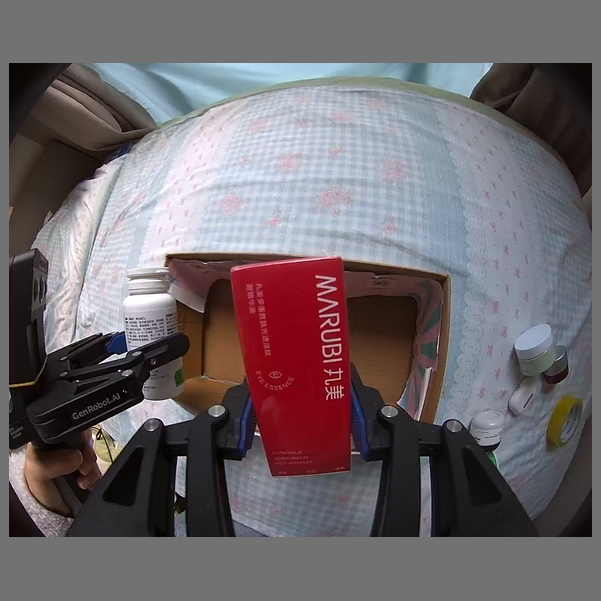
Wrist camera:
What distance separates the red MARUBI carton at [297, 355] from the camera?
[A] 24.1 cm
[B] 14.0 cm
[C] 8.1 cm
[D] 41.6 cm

C

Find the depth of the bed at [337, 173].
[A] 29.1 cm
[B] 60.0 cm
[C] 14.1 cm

A

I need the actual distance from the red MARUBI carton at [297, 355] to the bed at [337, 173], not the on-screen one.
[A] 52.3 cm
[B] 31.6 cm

B

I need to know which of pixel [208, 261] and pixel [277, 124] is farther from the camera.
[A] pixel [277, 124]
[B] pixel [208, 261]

A

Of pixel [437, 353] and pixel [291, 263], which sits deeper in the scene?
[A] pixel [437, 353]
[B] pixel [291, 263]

A

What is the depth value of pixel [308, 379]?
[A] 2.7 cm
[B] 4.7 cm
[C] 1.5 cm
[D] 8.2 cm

D

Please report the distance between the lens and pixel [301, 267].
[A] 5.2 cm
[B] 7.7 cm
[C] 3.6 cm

B

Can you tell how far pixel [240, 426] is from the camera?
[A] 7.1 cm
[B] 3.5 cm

A

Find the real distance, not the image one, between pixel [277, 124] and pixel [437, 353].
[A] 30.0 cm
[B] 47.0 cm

B

